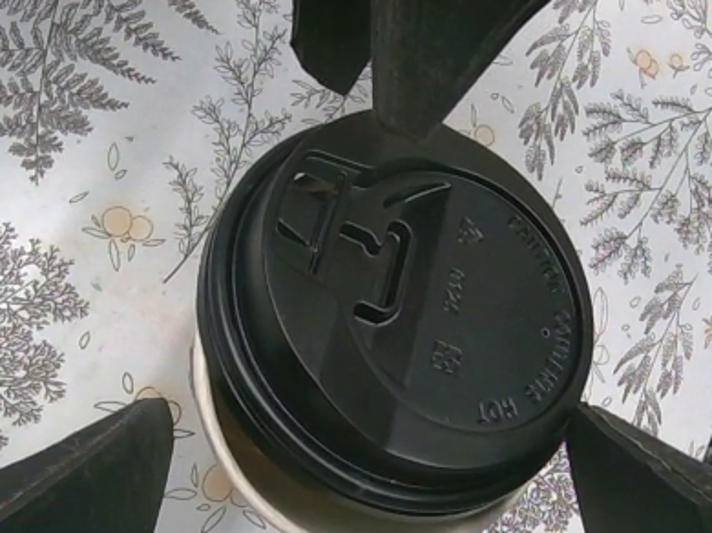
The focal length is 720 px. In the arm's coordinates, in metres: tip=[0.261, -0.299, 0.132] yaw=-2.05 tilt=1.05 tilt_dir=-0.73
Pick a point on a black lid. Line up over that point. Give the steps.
Black lid: at (397, 325)
Going straight down, the gripper lands at: (369, 419)
Offset right in the picture ≈ -0.002 m
Offset up in the picture ≈ 0.017 m
Picture right, in the arm's axes = (cos(yaw), sin(yaw)) = (cos(-2.05), sin(-2.05)) = (-0.461, -0.887)
Picture up, in the arm's axes = (-sin(yaw), cos(yaw)) = (0.887, -0.461)
Move = offset right × picture right + offset up × picture up = -0.002 × (-0.461, -0.887) + 0.017 × (0.887, -0.461) = (0.016, -0.006) m
Goal = tip + move = (0.261, -0.299) + (0.016, -0.006) = (0.277, -0.305) m
Distance to move = √(0.016² + (-0.006)²) = 0.017 m
Lined up already (within 0.02 m)? 0.017 < 0.02, so yes
